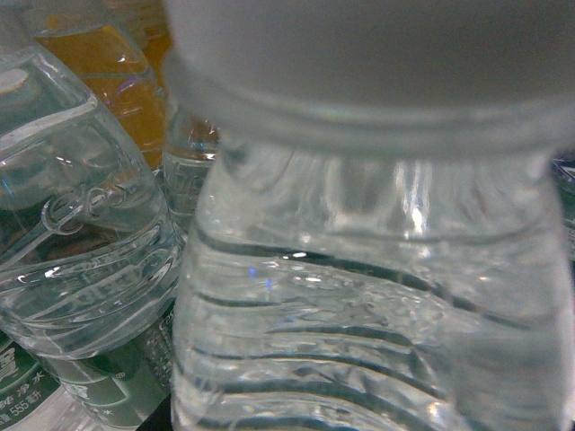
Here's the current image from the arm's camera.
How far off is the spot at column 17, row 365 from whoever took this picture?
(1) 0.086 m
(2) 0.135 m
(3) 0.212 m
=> 2
